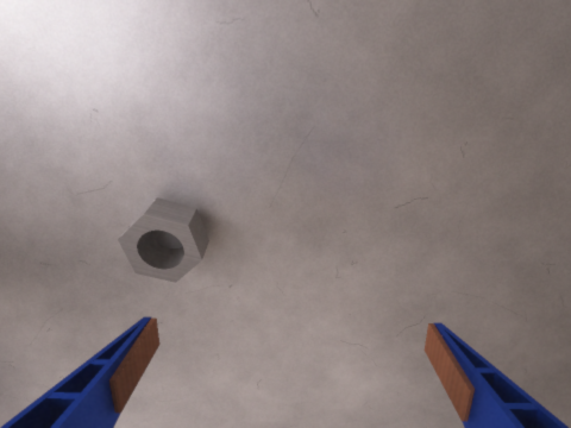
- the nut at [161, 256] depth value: 16.4cm
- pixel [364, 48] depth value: 13.0cm
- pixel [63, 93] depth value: 13.7cm
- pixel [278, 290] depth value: 18.4cm
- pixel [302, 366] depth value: 21.2cm
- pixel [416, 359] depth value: 21.0cm
